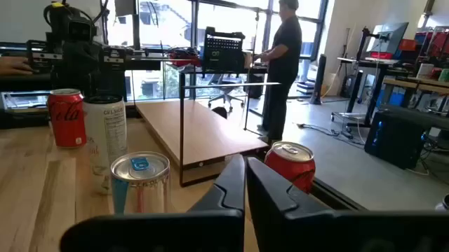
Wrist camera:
(1) Find the distance between the white can at (103, 107) and the camera. Give it in mm.
Solution: 313 mm
(2) Estimate the left/right move needed to align the gripper with the white can at (103, 107). Give it in mm.
Solution: left 184 mm
